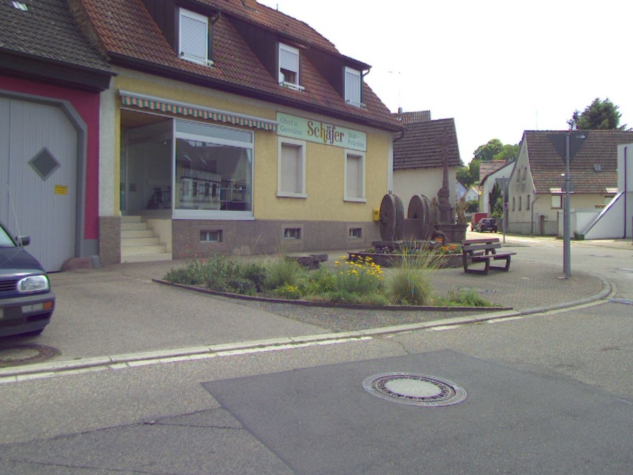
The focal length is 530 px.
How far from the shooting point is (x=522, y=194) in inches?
1987

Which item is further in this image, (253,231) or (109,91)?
(253,231)

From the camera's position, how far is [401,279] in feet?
28.5

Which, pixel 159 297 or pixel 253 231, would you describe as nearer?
pixel 159 297

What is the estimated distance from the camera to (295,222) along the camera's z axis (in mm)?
17296

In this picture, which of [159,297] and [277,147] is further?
[277,147]

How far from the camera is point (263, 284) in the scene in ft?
29.6

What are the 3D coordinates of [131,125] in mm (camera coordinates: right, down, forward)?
(-5388, -3128, 14817)

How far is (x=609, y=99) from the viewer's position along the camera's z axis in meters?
64.4

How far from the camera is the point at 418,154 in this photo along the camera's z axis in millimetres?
30256

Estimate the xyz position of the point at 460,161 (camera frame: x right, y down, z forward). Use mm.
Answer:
(8986, -4595, 33870)

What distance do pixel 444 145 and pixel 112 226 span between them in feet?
67.3

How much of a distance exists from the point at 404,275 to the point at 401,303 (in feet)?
2.45

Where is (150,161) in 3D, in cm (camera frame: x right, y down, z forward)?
(-570, -252, 1765)

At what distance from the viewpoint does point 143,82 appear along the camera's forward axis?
12.8 meters

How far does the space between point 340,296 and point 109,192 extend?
6966 mm

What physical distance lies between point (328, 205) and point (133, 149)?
273 inches

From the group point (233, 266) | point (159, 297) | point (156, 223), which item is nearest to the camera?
point (159, 297)

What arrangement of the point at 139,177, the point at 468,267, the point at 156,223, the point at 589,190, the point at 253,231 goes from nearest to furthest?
the point at 468,267 → the point at 156,223 → the point at 253,231 → the point at 139,177 → the point at 589,190

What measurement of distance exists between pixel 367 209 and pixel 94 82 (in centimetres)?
1182

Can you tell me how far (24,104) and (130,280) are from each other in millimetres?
4645

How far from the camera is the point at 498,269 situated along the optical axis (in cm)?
1295

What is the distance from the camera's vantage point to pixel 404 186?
30.6 m
